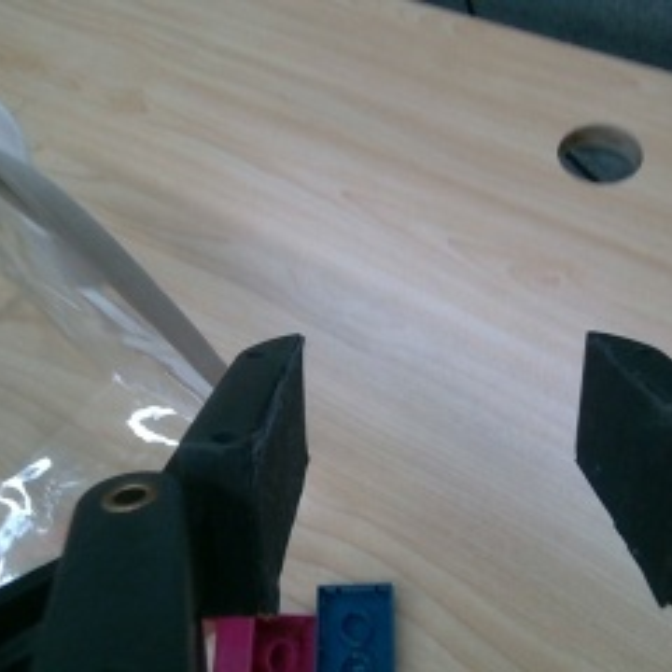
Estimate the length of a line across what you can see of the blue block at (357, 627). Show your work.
Physical size ≈ 3.1 cm
Opposite edges: (317, 627), (393, 627)
Size in pixels = 393 − 317 = 76 px
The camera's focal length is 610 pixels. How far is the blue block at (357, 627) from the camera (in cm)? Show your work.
Distance from the camera = focal length × physical size ÷ size in pixels = 610 × 3.1 ÷ 76 = 24.9 cm
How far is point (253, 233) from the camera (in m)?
0.366
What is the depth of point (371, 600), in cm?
25.0
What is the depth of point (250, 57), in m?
0.446
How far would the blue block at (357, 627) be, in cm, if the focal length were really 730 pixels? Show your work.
Distance from the camera = focal length × physical size ÷ size in pixels = 730 × 3.1 ÷ 76 = 29.8 cm
